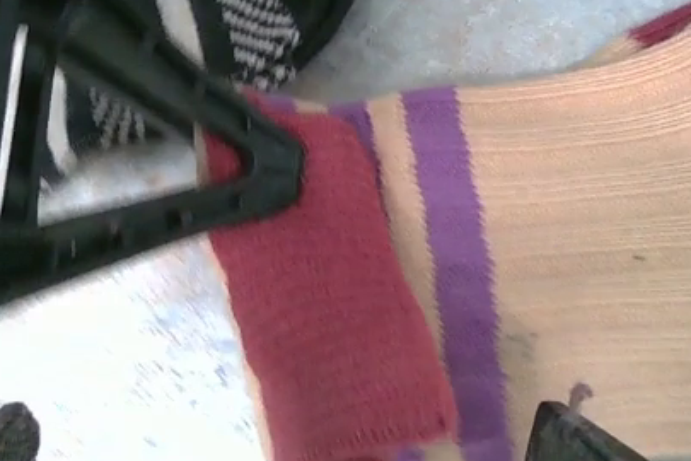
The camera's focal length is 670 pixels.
- Sweeping your eyes across from the right edge, would the tan sock at column 618, row 248 be seen before or after the midpoint?
- before
- If you're looking at the tan sock at column 618, row 248 in the image and want to look at the cuff at column 321, row 301 next, which way do you shift your gaze, right or left?
- left
